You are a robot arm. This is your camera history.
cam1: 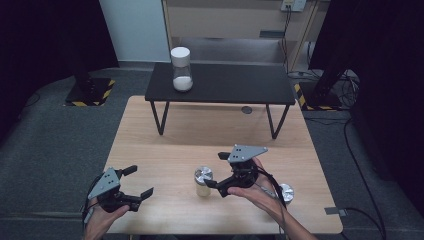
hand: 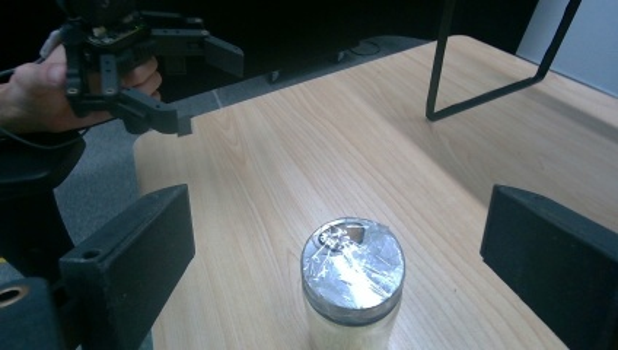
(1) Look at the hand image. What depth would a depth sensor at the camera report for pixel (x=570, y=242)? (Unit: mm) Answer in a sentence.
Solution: That's 68 mm.
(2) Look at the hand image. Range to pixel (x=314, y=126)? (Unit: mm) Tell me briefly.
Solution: Roughly 528 mm.
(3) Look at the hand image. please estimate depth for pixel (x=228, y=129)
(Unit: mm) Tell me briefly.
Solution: 549 mm, roughly.
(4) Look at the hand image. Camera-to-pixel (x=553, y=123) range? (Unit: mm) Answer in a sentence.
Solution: It's about 467 mm away.
